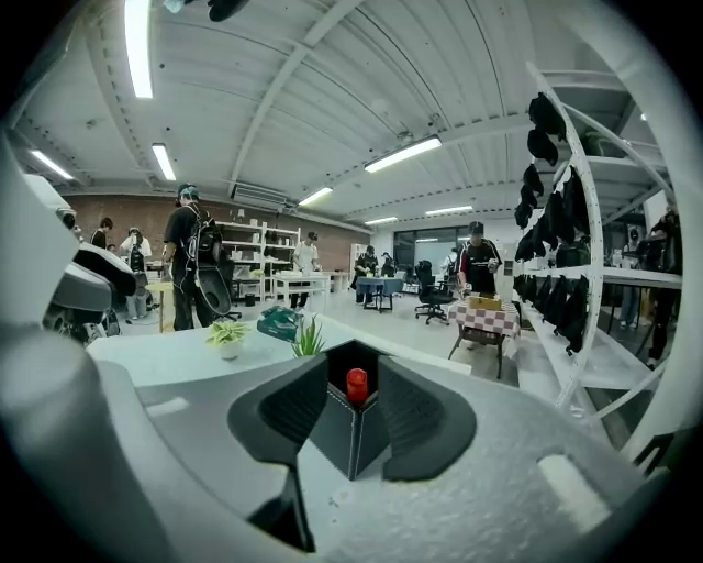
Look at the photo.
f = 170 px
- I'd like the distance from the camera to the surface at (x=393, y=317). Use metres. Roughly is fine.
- Around 3.2 meters.
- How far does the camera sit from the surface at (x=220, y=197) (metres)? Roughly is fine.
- Around 3.3 meters.
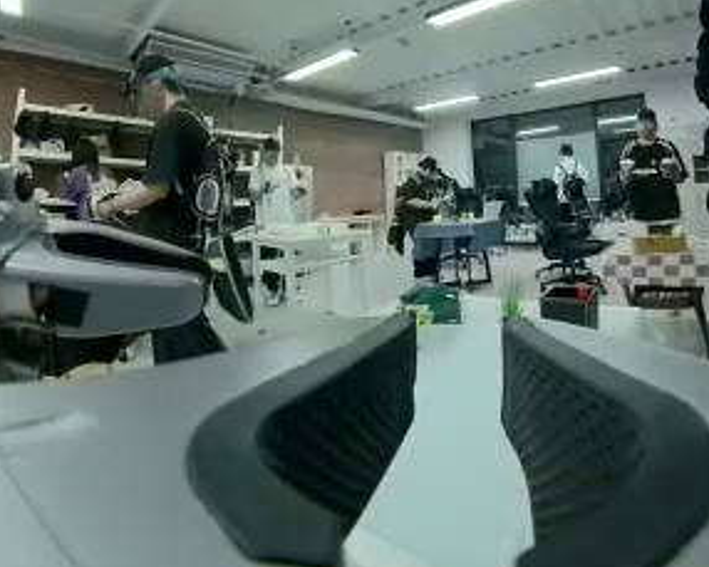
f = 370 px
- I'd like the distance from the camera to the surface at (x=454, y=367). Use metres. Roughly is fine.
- Around 0.7 meters.
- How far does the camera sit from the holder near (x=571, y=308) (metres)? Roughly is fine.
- Around 0.6 meters.
